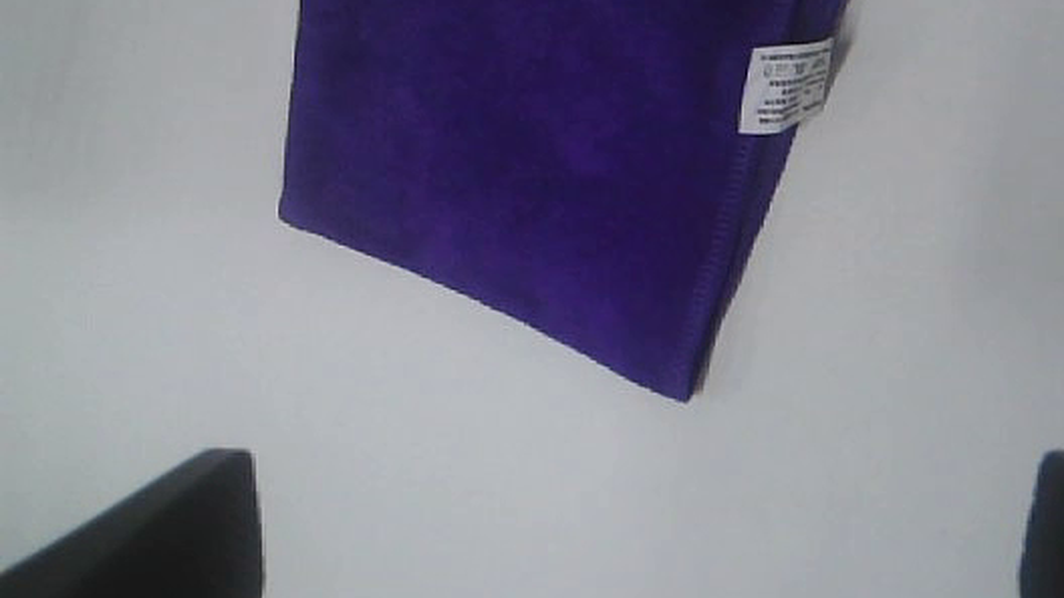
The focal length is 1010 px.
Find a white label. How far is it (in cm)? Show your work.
Position in the image: (786, 87)
Endpoints: (779, 132), (791, 44)
Apparent span = √((791 - 779)² + (132 - 44)²) = 89 px
Real span ≈ 2.5 cm
Distance = focal length · real span / apparent span = 1010 · 2.5 / 89 = 28.4 cm
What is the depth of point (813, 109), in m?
0.29
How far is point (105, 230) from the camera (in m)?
0.43
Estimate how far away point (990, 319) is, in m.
0.28
